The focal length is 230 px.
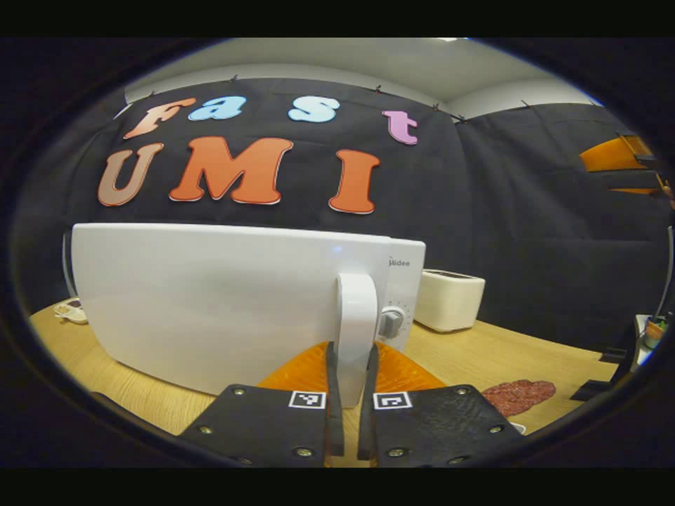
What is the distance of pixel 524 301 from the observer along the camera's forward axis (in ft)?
2.179

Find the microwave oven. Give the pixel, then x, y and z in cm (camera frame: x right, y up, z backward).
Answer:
(209, 302), at (-8.5, -3.7, -12.8)

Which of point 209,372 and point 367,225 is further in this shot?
point 367,225

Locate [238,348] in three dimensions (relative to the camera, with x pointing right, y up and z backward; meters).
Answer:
(-0.070, -0.076, -0.135)

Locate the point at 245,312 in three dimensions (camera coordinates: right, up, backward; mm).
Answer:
(-60, -43, -132)

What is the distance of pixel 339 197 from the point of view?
78.4 cm

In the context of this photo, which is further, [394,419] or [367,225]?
[367,225]

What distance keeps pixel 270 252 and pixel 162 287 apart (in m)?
0.088

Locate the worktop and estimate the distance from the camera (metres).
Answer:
(496, 351), 0.289 metres

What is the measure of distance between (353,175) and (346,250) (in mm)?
738

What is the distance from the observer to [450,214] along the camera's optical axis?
34.98 inches

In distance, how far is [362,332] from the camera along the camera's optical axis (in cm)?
11.8

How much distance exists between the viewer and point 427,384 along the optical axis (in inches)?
3.13

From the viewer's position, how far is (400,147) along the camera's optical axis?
858mm

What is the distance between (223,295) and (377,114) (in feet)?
3.510

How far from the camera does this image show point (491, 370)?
9.04 inches

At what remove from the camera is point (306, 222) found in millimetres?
754

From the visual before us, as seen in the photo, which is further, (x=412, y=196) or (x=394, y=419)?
(x=412, y=196)

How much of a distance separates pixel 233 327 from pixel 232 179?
27.15 inches
